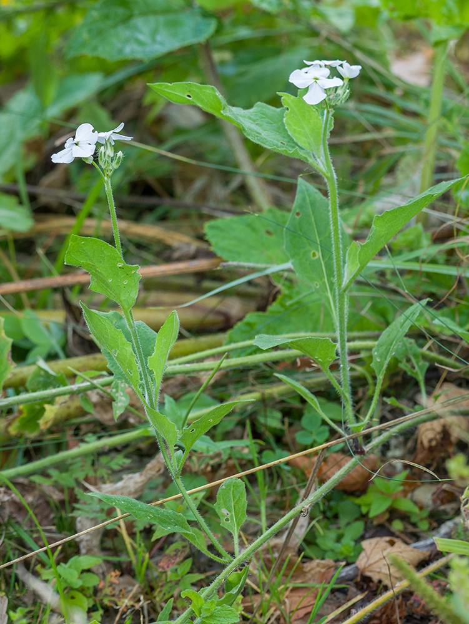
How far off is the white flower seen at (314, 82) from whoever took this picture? ~34.8 cm
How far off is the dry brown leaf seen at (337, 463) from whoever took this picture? ~44.9 cm
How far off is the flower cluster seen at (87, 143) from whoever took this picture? ~33.8 cm
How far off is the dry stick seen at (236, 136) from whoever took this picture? ~64.6 cm
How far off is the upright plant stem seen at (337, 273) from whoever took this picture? ~37.8 cm
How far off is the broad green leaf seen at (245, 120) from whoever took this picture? ~38.2 cm
